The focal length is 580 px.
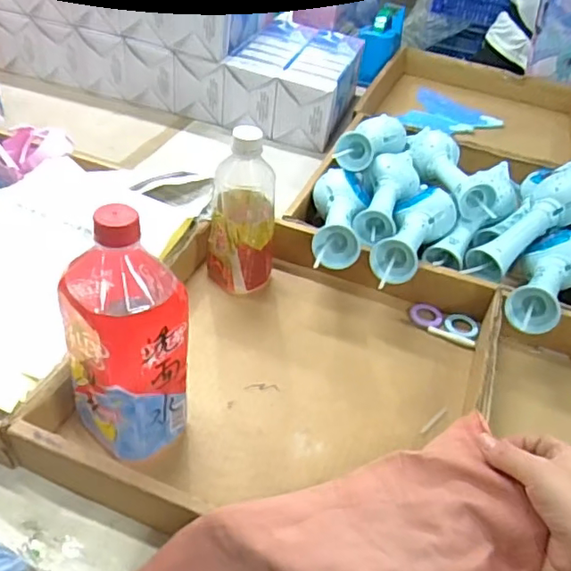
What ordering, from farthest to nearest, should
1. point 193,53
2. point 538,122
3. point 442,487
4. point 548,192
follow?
point 538,122 > point 193,53 > point 548,192 > point 442,487

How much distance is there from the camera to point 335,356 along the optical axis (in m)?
0.602

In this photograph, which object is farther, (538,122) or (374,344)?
(538,122)

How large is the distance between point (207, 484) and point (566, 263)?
46.3cm

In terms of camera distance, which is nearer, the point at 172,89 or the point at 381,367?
the point at 381,367

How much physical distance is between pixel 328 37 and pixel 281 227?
1.667 feet

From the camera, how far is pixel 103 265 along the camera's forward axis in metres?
0.396

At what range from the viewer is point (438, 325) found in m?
0.656

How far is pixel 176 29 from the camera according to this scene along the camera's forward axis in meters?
0.898

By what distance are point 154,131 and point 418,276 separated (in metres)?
0.537

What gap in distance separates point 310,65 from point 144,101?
290 mm

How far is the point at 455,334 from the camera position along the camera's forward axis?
2.098ft

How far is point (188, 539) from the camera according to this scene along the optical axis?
40.8 centimetres

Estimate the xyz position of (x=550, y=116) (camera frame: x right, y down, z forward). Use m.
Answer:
(0.488, -0.312, 1.068)

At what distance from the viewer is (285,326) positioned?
0.632 m

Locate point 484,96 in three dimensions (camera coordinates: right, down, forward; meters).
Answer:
(0.385, -0.364, 1.117)

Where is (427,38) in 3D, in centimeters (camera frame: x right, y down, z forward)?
(52.2, -90.5, 212.3)

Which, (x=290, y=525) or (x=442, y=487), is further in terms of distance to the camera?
(x=442, y=487)

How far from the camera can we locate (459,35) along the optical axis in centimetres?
207.5

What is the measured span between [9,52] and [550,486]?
1.082 metres

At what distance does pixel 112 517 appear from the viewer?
455mm

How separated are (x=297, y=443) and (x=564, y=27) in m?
0.959

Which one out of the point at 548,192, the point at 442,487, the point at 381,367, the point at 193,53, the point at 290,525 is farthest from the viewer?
the point at 193,53
